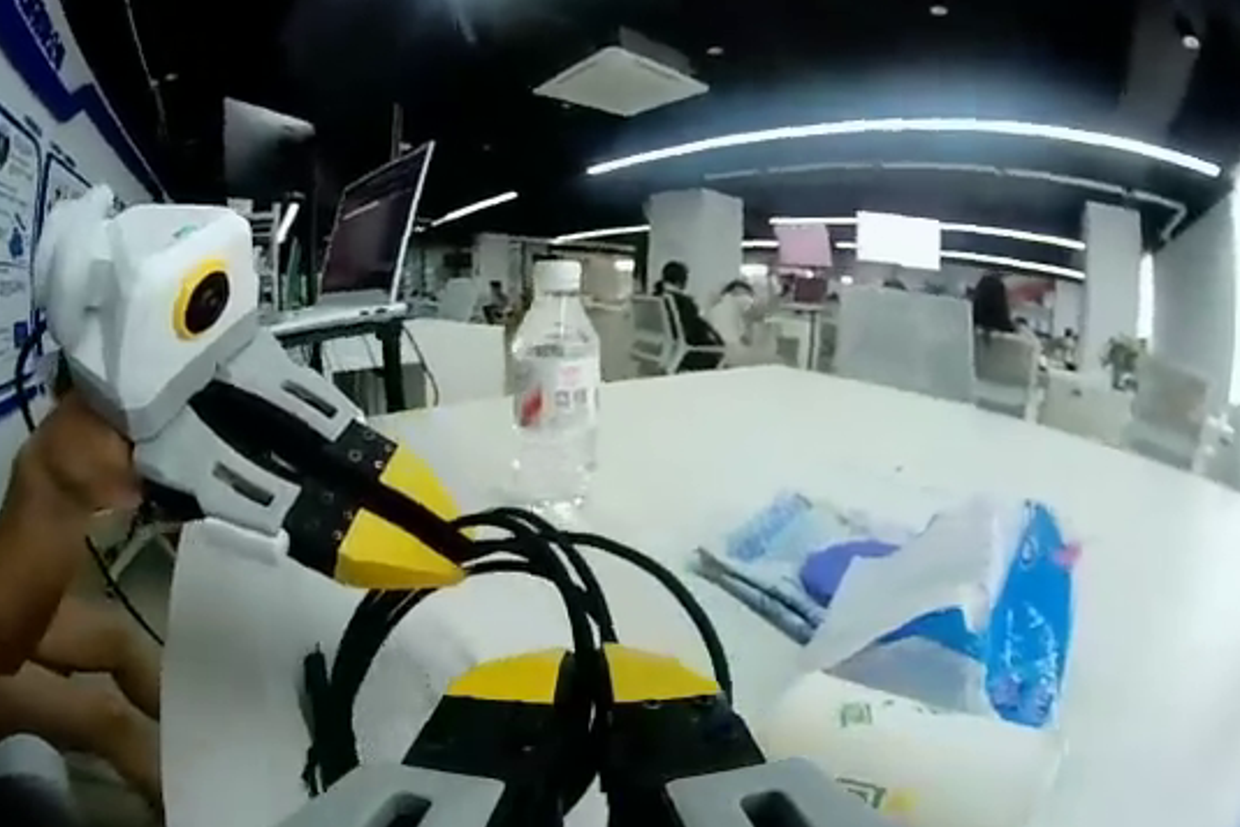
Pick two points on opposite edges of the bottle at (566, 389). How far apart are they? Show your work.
Physical size ≈ 5.5 cm
Edge pixels: (513, 389), (596, 389)
Apparent size = 596 - 513 = 83 px
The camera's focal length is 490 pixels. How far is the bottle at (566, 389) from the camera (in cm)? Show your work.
Distance = focal length * physical size / apparent size = 490 * 5.5 / 83 = 32.5 cm
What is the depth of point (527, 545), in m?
0.162
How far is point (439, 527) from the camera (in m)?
0.177
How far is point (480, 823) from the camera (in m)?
0.046
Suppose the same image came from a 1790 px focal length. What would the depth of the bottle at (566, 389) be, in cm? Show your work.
Distance = focal length * physical size / apparent size = 1790 * 5.5 / 83 = 118.6 cm
